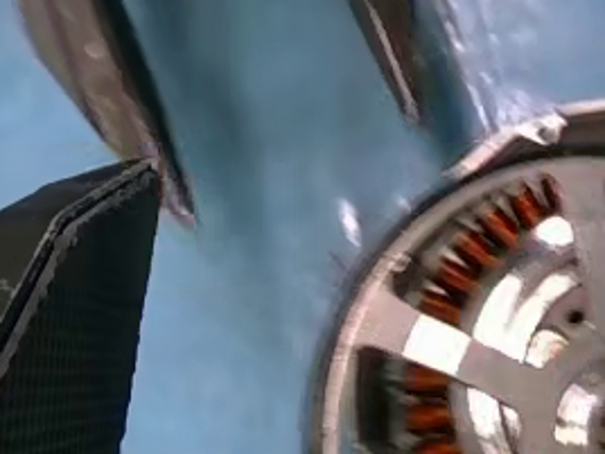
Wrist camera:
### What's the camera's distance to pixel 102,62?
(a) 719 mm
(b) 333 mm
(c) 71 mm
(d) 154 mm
(d) 154 mm

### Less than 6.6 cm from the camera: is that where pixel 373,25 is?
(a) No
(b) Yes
(a) No

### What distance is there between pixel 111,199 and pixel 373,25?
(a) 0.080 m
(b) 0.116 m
(a) 0.080 m

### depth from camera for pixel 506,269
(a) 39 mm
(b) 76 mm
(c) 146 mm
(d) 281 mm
(c) 146 mm

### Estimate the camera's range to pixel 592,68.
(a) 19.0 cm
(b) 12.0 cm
(a) 19.0 cm

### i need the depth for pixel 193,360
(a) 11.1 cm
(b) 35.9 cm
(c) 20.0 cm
(c) 20.0 cm

